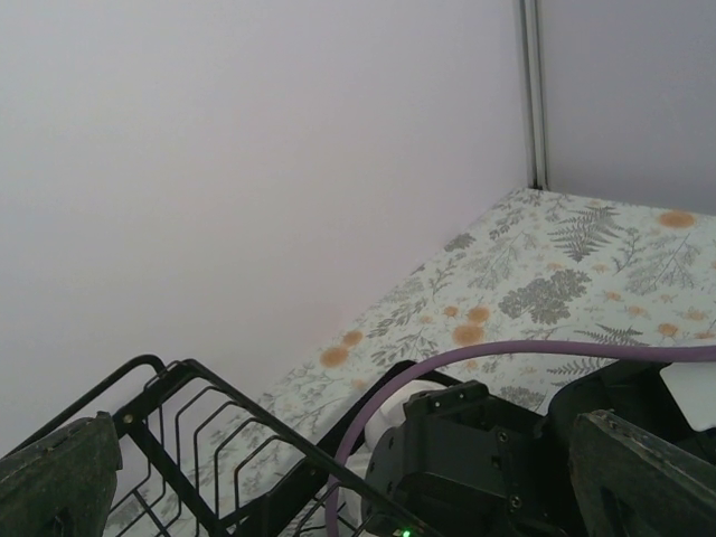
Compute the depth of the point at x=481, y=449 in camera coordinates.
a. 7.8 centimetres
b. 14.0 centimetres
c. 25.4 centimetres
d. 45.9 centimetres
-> c
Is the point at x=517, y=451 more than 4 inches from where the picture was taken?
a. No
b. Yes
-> b
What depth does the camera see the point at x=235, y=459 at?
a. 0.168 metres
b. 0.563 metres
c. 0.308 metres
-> b
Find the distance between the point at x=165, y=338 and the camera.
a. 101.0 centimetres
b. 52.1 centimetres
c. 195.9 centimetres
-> b
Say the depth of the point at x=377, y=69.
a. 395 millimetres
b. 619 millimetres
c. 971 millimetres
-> b
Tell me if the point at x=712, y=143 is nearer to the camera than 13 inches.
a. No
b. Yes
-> a
